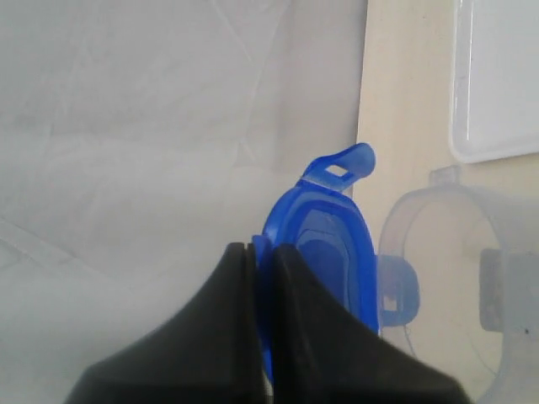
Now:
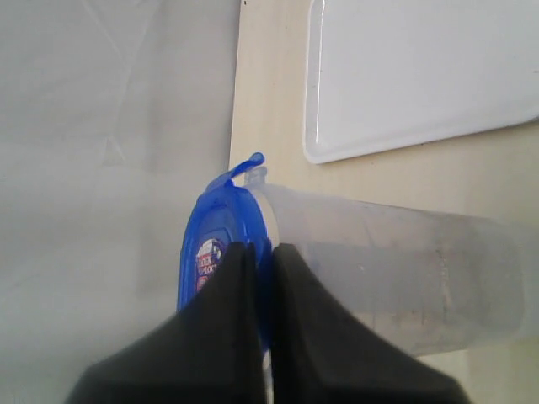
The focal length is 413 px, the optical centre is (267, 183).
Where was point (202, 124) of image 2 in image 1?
[327, 125]
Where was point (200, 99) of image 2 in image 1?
[326, 100]
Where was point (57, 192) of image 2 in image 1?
[195, 191]
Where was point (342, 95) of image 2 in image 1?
[502, 85]
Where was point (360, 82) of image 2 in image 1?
[528, 70]
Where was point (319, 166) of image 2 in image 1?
[472, 165]
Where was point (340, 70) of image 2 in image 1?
[499, 57]
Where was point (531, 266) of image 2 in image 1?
out of view
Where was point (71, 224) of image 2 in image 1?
[206, 221]
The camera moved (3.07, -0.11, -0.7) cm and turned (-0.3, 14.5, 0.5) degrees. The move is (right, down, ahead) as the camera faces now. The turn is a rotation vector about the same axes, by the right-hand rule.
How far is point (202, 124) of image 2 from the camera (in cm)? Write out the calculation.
Same point in image 1: (327, 125)
Lens distortion: small
Corrected for the turn = (327, 125) rotated by (0.3, -14.5, -0.5) degrees = (221, 123)
Shift in x = 221 - 202 = 19 px
Pixels from centre = 221 - 267 = -46 px
Depth = (focal length * move right - pixels from centre * move ahead) / shift = (413 * 3.07 - (-46) * (-0.7)) / 19 = (1267.91 - 32.2) / 19 = 1235.71 / 19 = 65.0 cm
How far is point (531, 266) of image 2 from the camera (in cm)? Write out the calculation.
Same point in image 1: out of view, so can't triangulate
Depth by eye: about 22.2 cm
